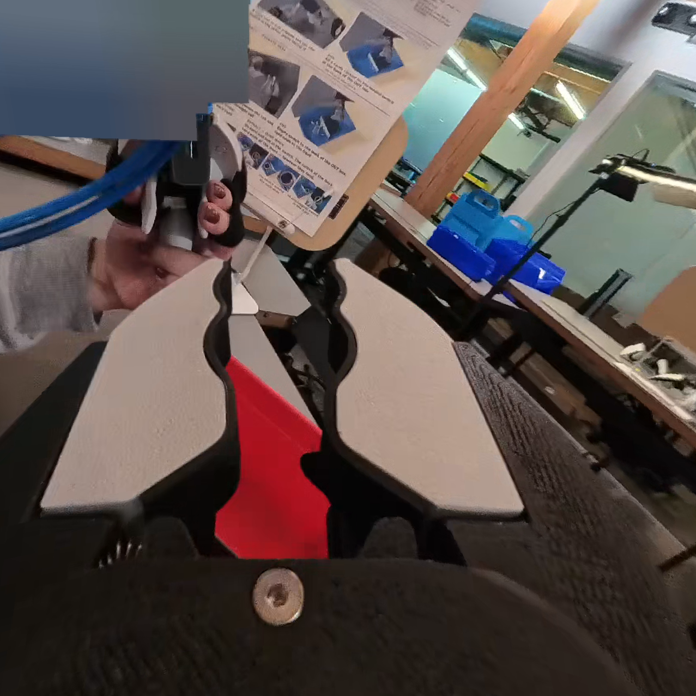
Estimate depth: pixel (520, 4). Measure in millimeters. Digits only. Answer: 3909
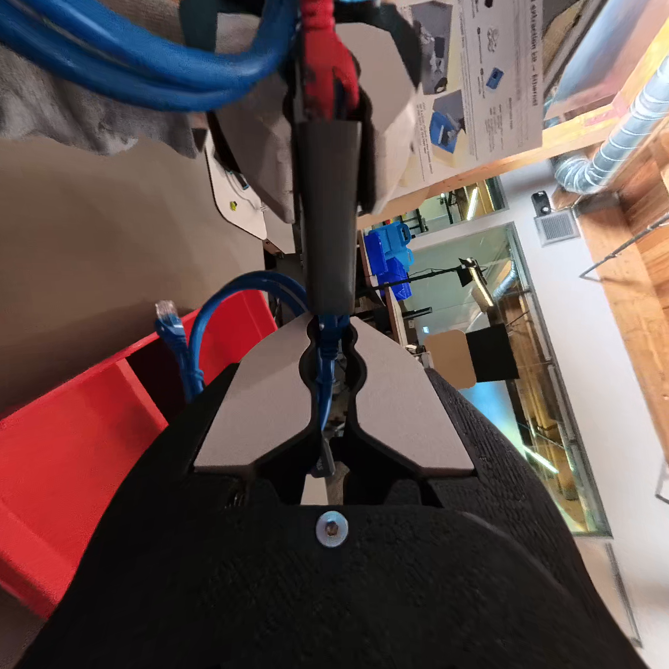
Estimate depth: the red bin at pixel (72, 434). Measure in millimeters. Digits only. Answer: 238
